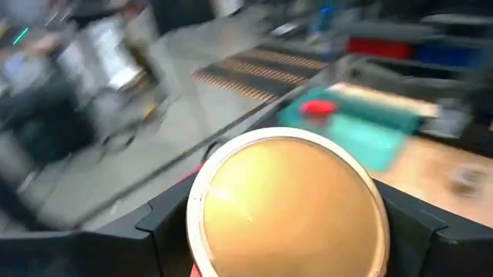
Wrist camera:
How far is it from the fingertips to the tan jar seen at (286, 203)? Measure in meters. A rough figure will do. 0.03 meters
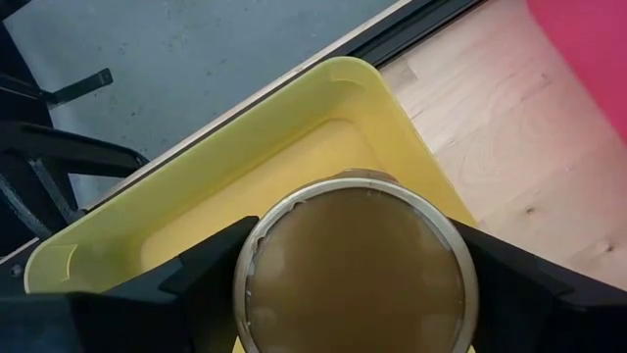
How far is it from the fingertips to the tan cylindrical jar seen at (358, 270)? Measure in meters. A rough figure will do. 0.04 meters
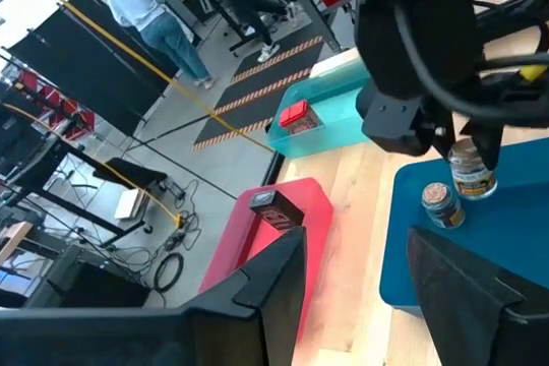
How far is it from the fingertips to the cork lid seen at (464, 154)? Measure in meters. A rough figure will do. 0.24 meters
